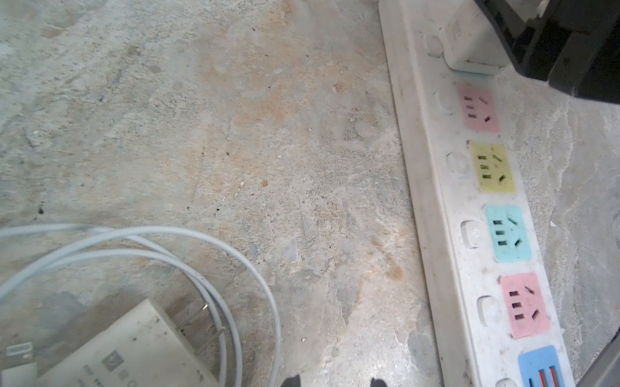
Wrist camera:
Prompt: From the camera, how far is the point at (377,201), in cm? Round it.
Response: about 20 centimetres

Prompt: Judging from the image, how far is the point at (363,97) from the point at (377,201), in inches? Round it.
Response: about 3 inches

